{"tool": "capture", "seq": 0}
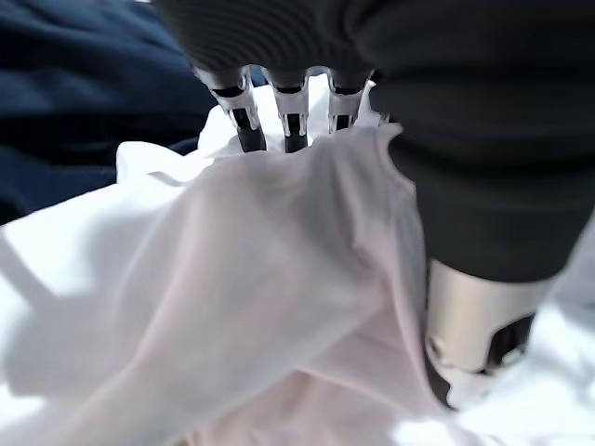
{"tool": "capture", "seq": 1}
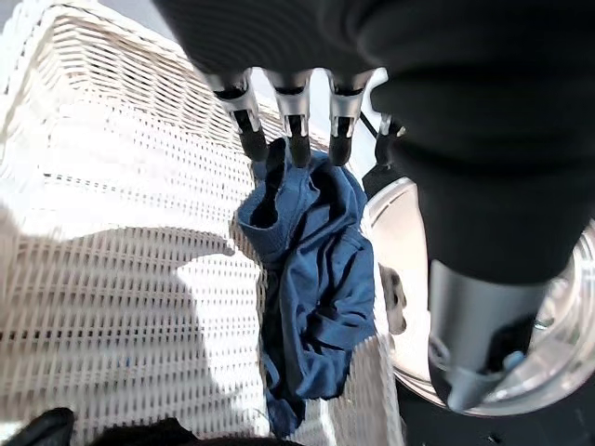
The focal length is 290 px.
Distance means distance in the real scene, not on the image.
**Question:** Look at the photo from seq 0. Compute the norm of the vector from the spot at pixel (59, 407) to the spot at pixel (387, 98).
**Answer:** 14.5 cm

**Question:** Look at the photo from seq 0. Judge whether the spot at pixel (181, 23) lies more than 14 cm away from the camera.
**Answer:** No

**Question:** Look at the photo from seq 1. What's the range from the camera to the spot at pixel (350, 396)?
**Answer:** 30.6 cm

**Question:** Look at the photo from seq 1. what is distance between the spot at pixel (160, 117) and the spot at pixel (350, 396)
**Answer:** 33.4 cm

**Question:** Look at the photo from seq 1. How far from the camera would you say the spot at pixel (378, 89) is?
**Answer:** 6.2 cm

